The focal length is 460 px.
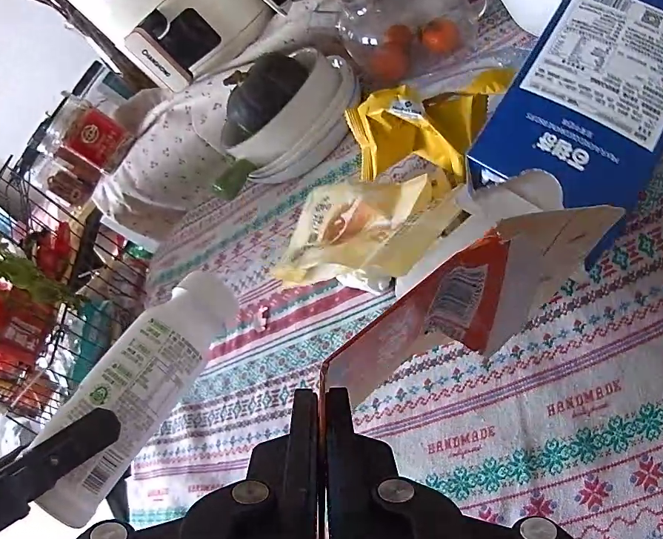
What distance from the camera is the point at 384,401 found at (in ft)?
0.906

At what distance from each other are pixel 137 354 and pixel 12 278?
364 millimetres

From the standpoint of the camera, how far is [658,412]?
0.168m

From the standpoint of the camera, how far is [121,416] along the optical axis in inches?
7.87

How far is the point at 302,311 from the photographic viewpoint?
37.1 cm

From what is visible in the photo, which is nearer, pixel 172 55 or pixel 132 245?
pixel 172 55

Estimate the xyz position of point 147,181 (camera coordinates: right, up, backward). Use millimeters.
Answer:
(-299, 146, -692)

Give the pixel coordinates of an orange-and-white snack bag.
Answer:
(392, 334)

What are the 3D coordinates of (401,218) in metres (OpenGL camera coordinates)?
(0.046, 0.034, -0.297)

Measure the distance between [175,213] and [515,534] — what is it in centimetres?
74.7

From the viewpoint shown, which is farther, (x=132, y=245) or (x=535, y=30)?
(x=132, y=245)

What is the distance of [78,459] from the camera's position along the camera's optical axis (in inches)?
6.86

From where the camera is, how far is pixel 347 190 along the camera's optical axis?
0.359 m

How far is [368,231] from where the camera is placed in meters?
0.321

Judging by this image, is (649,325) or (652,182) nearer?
(649,325)

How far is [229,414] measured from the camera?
363mm

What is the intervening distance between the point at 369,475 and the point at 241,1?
25.87 inches

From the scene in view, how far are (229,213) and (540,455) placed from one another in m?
0.454
